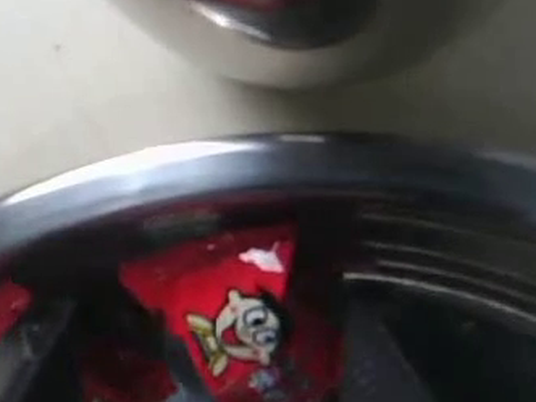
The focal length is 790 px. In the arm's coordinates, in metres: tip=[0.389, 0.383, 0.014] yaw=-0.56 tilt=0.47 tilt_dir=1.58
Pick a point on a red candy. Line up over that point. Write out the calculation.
Red candy: at (262, 349)
Spot straight below the gripper: (215, 355)
Gap right in the image: about 0.007 m
Gap up in the image: about 0.001 m
Image right, in the arm's axes = (cos(yaw), sin(yaw)) = (cos(-0.56), sin(-0.56)) = (0.847, -0.531)
Image up, in the arm's axes = (-sin(yaw), cos(yaw)) = (0.531, 0.847)
Move = gap right * image right + gap up * image up = 0.007 * (0.847, -0.531) + 0.001 * (0.531, 0.847) = (0.006, -0.003) m
Goal = tip + move = (0.389, 0.383) + (0.006, -0.003) = (0.395, 0.380) m
Length of the move = sqrt(0.006^2 + (-0.003)^2) = 0.007 m
Lined up before moving (within 0.02 m)? 0.007 < 0.02, so yes
